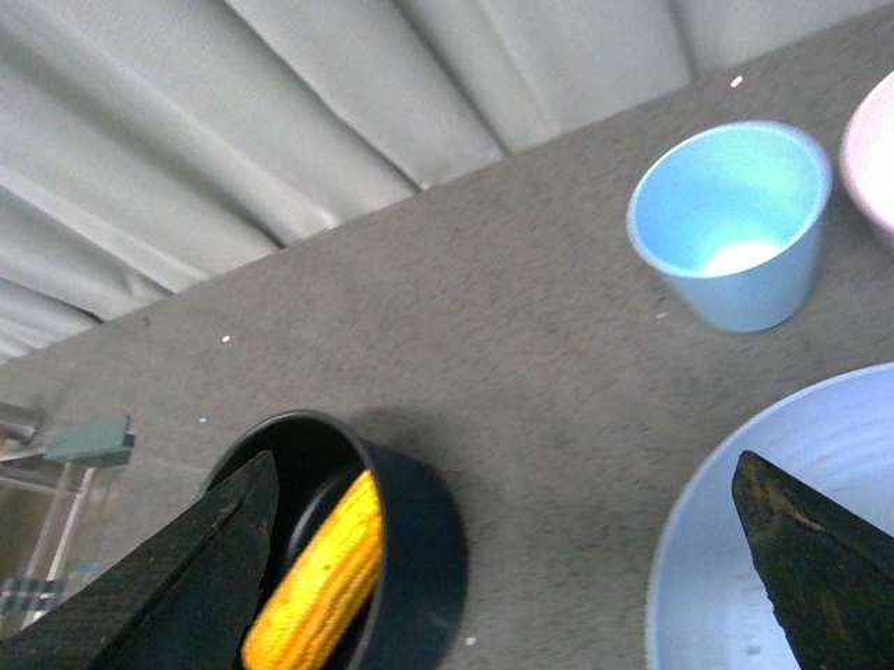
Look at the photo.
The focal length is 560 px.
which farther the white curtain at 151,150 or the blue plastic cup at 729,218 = The white curtain
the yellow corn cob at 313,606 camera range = 32.3 cm
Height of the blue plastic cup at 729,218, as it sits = 8.5 cm
